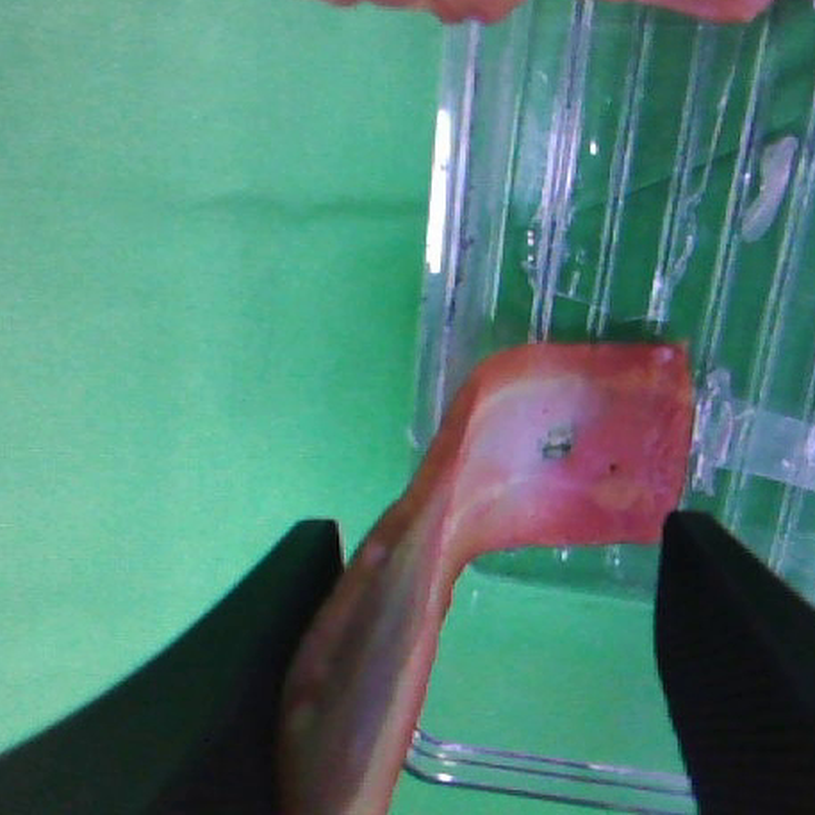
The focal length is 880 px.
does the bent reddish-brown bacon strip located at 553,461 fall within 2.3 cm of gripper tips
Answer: No.
